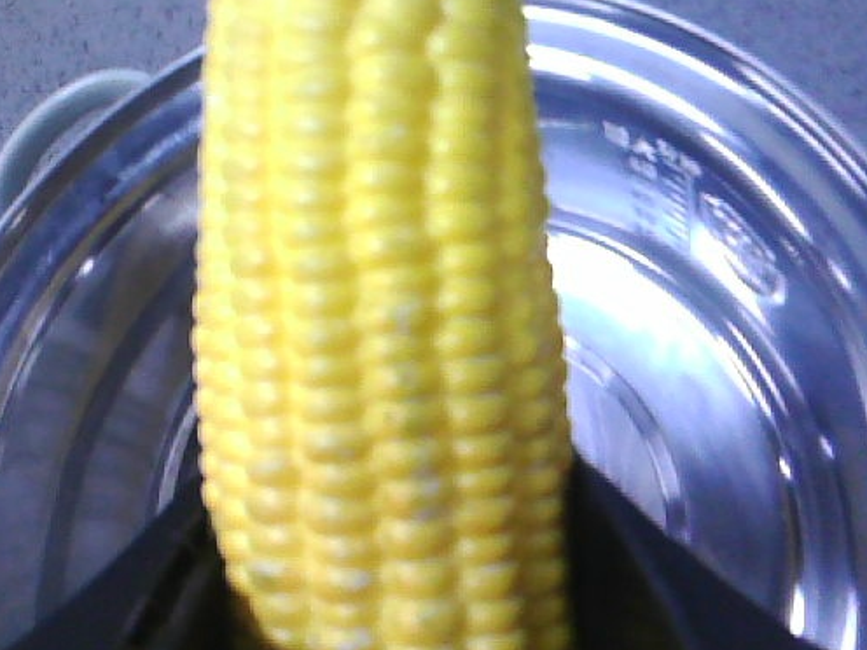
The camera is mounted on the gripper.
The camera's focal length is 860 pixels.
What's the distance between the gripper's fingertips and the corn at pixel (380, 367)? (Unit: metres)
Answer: About 0.039 metres.
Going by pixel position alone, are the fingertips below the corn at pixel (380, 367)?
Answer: Yes.
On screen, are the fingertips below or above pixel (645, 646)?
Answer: Above.
